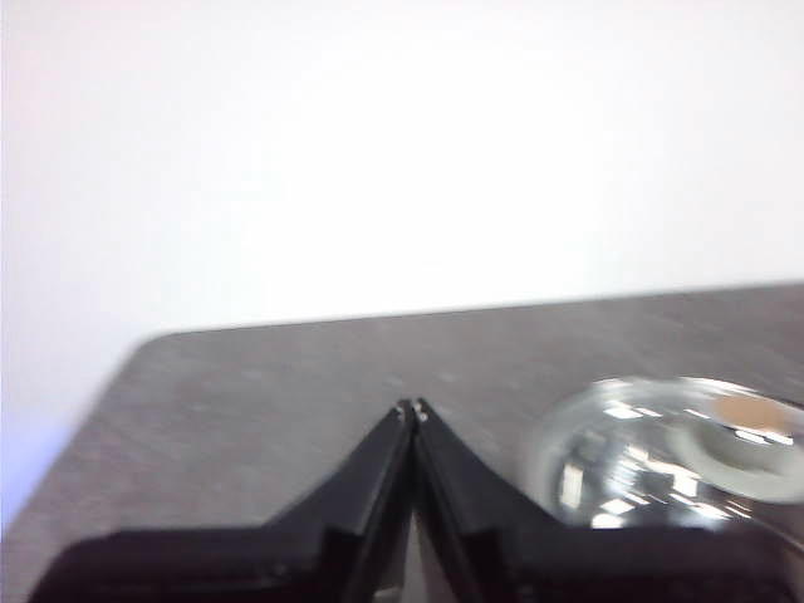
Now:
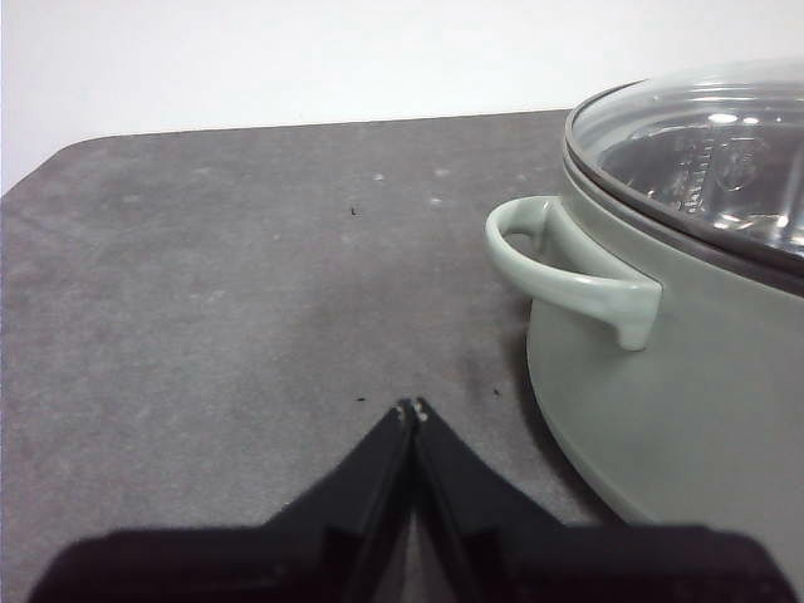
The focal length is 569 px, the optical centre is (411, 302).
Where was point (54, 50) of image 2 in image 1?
[134, 272]
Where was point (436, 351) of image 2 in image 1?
hidden
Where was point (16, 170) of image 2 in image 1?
[92, 361]
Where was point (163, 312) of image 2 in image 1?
hidden
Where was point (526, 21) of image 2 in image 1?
[513, 240]
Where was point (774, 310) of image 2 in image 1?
out of view
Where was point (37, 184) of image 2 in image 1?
[117, 389]
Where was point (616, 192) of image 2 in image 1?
hidden
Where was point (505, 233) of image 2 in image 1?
hidden
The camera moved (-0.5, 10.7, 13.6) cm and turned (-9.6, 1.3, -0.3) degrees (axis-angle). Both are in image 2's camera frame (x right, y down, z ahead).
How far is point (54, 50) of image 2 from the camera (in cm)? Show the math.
Same point in image 1: (134, 272)
Lens distortion: small
Corrected for the turn = (134, 272) rotated by (9.6, -1.3, 0.3) degrees = (111, 172)
Disparity in y = 172 − 50 = 122 px
Pixels from centre = 172 − 302 = -130 px
Depth = (focal length × move down − pixels from centre × move ahead) / disparity = (569 × 10.7 − (-130) × 13.6) / 122 = (6088.3 − (-1768)) / 122 = 7856.3 / 122 = 64.4 cm
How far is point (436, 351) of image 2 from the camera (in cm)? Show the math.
Same point in image 1: hidden, so can't triangulate
Estimated depth ≈ 33.5 cm
